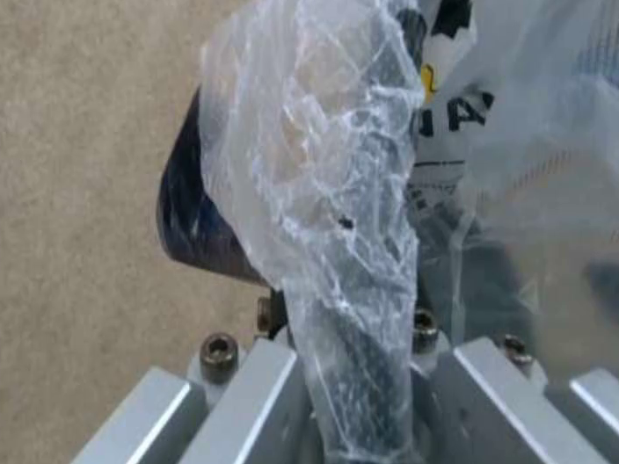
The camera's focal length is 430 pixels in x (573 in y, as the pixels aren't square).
delta depth the spot at pixel x=128, y=132 vs the spot at pixel x=590, y=10? In mm, please.
About 246 mm
which of the spot at pixel x=25, y=135 and the spot at pixel x=487, y=201 does the camera see from farther away
The spot at pixel x=25, y=135
Please tell me the depth of the spot at pixel x=519, y=238 as seen from the camera. In mm, please.
About 271 mm
